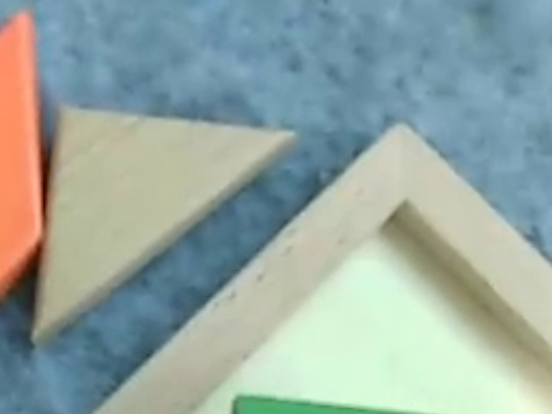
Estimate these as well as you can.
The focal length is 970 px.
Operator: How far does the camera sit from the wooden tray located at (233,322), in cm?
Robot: 13.7 centimeters.
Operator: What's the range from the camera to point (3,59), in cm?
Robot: 14.4 centimeters.
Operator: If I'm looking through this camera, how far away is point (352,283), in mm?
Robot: 148 millimeters.
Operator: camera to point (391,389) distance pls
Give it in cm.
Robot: 14.4 centimeters.
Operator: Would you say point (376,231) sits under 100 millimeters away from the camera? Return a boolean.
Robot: False
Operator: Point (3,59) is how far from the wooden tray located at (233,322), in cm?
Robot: 5.0 centimeters.
